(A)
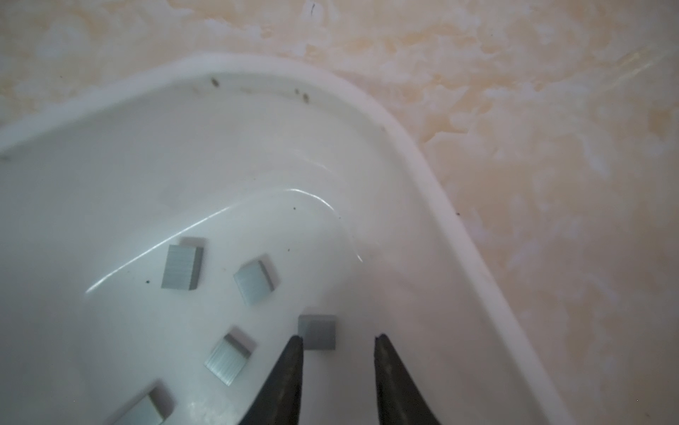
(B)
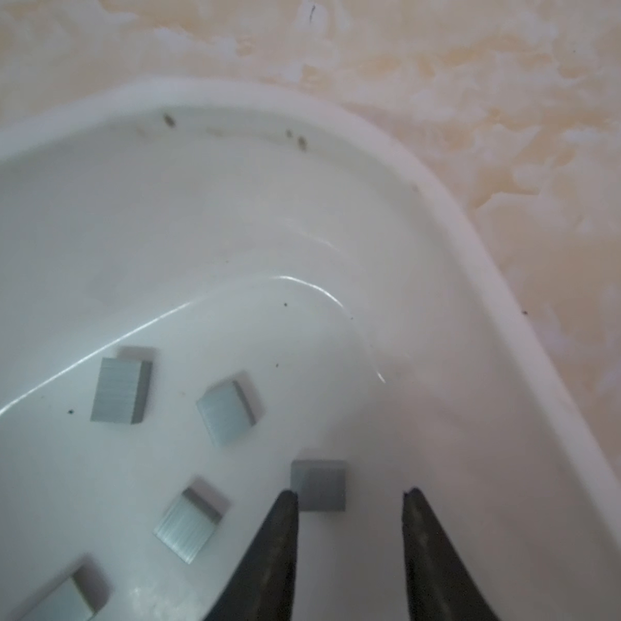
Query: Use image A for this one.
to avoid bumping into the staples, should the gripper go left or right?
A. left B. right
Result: B
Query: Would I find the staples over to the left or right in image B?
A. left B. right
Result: A
